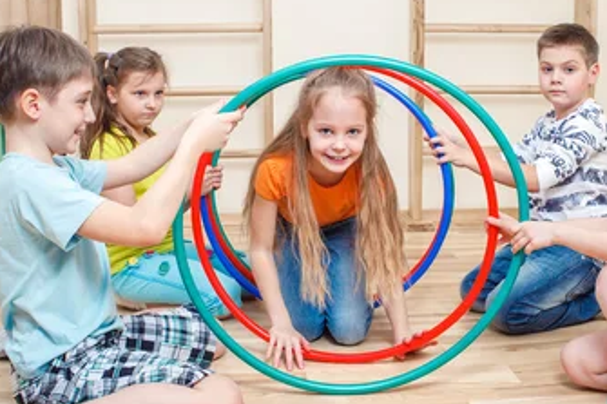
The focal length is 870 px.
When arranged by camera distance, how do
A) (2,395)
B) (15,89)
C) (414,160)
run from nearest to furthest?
1. (15,89)
2. (2,395)
3. (414,160)

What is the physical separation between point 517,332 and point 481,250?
3.40ft

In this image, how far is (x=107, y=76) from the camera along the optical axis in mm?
2410

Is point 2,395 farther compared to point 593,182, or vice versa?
point 593,182

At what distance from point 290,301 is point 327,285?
4.4 inches

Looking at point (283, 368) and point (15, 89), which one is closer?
point (15, 89)

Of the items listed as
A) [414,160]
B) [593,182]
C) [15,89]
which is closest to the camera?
[15,89]

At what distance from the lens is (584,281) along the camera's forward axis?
223 centimetres

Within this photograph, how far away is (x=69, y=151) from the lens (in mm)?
1629

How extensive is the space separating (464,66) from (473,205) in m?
0.62

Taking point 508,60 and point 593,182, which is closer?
point 593,182

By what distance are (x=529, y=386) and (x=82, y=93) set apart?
109 centimetres

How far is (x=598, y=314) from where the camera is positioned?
2.34m

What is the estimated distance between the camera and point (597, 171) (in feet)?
7.25

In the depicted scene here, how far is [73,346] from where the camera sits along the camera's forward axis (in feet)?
5.30

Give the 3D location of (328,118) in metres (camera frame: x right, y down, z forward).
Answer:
(0.06, -0.18, 1.87)

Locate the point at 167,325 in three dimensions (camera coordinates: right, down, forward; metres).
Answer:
(-0.28, 0.25, 1.83)

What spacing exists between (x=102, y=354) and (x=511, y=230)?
0.82m

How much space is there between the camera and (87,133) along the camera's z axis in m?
2.39

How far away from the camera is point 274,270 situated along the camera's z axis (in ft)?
6.77

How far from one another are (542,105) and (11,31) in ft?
9.13

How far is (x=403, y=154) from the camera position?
3820 mm

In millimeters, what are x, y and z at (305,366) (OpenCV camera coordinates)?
(5, 377, 2022)
